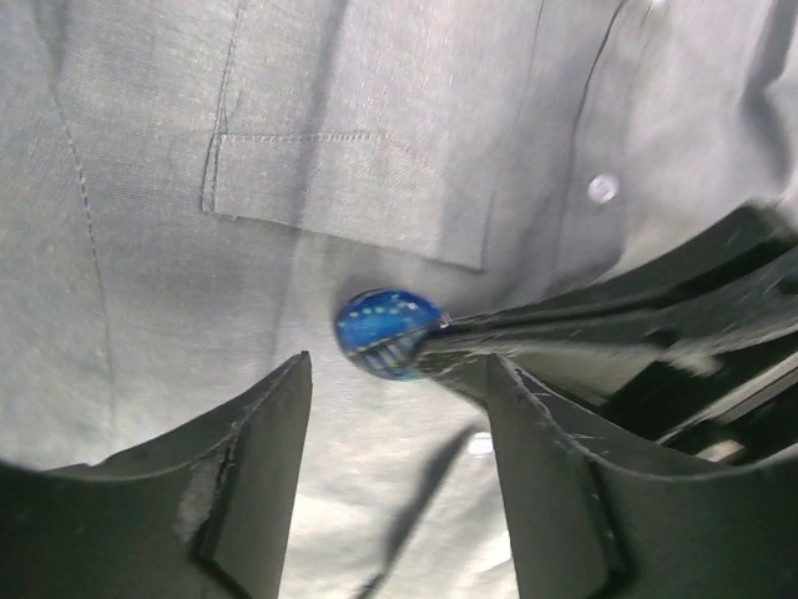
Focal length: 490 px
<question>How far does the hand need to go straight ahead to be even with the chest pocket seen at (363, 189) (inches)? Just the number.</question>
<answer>2.0</answer>
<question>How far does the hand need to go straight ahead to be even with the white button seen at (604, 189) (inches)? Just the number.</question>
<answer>4.1</answer>
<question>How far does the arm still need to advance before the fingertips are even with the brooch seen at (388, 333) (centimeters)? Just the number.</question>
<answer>1.7</answer>
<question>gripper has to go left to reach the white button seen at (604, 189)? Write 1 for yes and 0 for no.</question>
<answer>0</answer>
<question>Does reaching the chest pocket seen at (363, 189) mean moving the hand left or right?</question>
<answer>left</answer>
